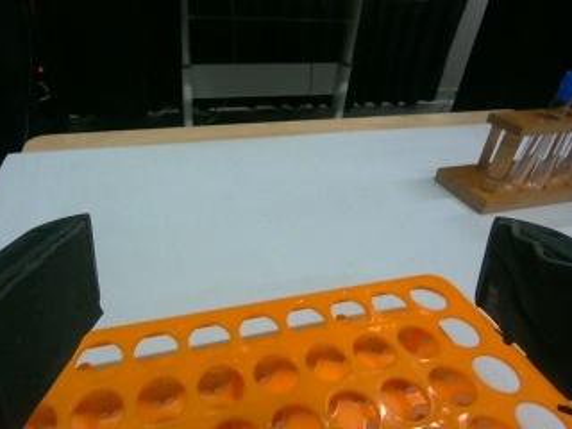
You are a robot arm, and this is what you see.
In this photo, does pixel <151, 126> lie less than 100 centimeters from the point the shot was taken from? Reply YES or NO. NO
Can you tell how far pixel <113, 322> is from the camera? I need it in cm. 22.0 centimeters
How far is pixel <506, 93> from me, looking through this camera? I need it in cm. 137.7 centimeters
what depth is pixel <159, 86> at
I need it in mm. 2035 millimeters
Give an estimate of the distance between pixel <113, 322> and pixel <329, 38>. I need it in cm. 212.6 centimeters
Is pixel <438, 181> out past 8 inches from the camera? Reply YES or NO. YES
